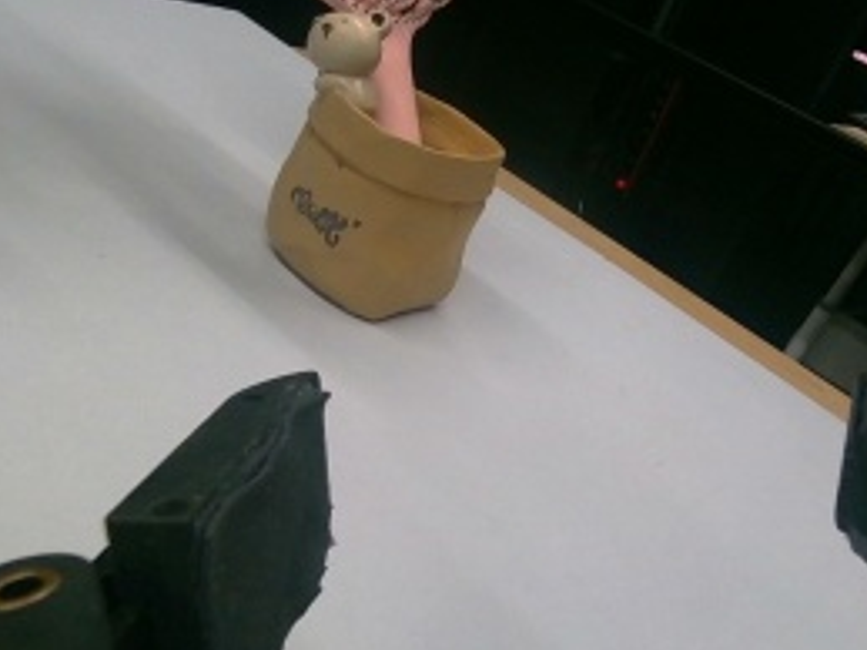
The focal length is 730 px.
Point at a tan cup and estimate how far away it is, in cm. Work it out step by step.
Location: (376, 196)
Edge pixels: (286, 164), (467, 235)
Size in pixels = √((467 − 286)² + (235 − 164)²) = 194 px
Real size ≈ 7.7 cm
Depth = focal length × real size / size in pixels = 730 × 7.7 / 194 = 29.0 cm
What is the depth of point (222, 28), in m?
0.55
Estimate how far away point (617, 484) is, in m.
0.27
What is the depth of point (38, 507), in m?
0.17
